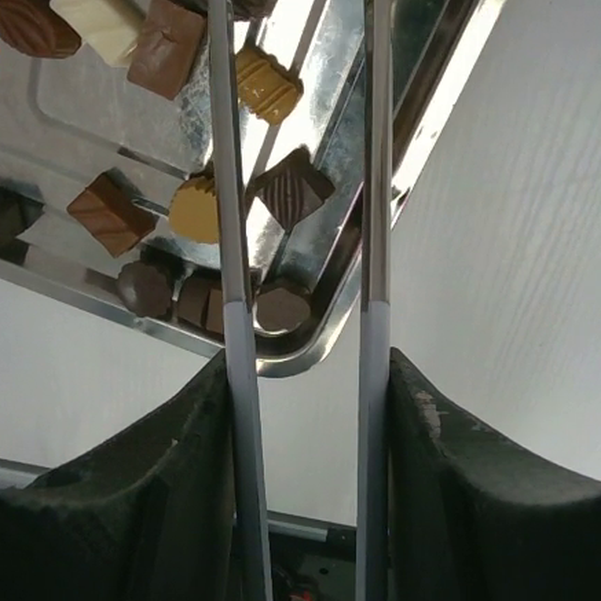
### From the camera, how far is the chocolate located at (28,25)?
Approximately 23.4 centimetres.

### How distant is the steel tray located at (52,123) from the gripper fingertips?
Approximately 19.2 centimetres.

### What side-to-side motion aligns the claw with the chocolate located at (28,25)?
Left 11.3 centimetres.

